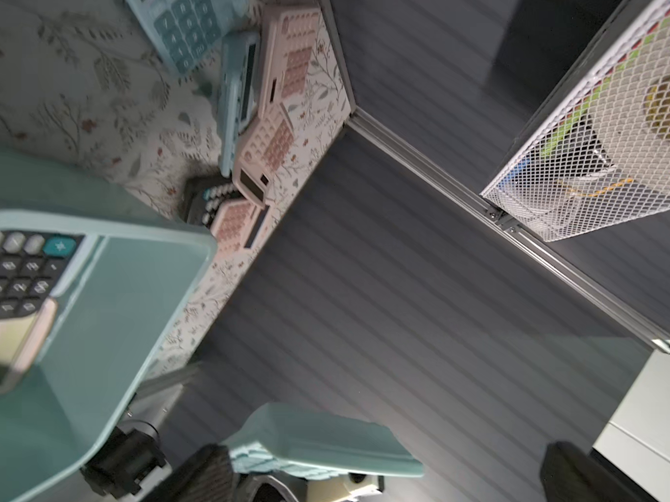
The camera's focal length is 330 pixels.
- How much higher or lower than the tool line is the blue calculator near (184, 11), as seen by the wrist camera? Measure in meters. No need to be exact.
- up: 0.15 m
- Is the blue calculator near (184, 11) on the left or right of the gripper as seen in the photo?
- left
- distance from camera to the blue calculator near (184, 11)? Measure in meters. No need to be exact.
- approx. 0.30 m
